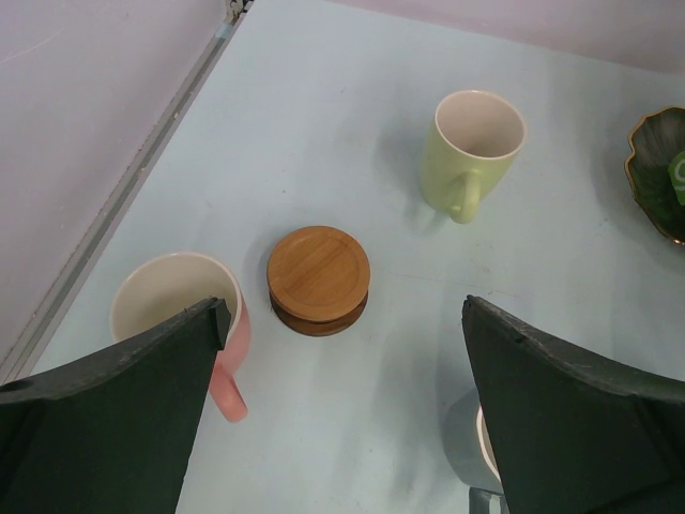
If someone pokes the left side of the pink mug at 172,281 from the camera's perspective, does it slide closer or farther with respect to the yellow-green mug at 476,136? closer
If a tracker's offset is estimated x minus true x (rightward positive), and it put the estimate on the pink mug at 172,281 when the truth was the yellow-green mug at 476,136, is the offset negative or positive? negative
